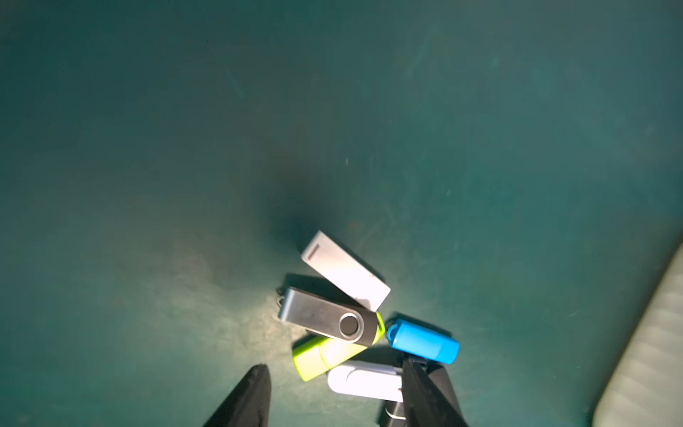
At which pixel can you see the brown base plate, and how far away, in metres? No brown base plate visible
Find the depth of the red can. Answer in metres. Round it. No red can in view
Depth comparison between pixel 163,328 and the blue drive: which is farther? The blue drive
